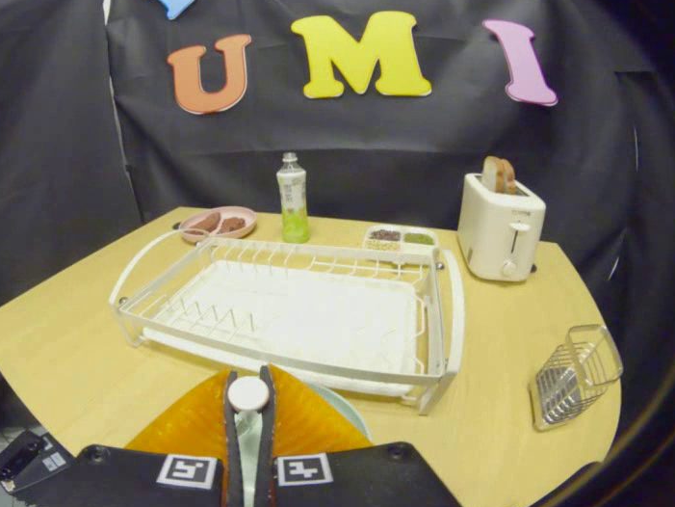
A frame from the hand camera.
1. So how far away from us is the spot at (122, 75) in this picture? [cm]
73.1
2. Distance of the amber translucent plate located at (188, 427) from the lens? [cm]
8.0
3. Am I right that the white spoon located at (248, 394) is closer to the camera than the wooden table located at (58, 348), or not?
yes
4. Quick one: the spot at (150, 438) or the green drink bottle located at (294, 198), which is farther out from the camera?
green drink bottle located at (294, 198)
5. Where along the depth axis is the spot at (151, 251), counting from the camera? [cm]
63.2
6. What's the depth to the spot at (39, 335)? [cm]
30.1
